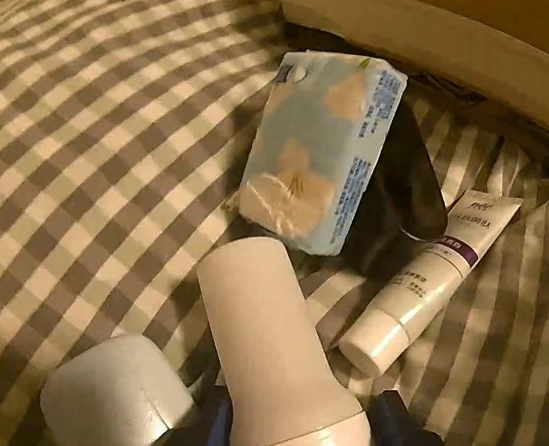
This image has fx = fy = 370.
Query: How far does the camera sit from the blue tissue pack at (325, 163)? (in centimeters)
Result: about 12.3 cm
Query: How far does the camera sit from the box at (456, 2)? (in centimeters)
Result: about 14.4 cm
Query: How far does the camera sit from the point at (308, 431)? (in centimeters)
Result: about 8.1 cm
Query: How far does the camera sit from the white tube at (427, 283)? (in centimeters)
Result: about 12.5 cm
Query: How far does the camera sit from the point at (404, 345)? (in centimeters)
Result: about 11.6 cm
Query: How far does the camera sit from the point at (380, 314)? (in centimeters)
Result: about 12.0 cm
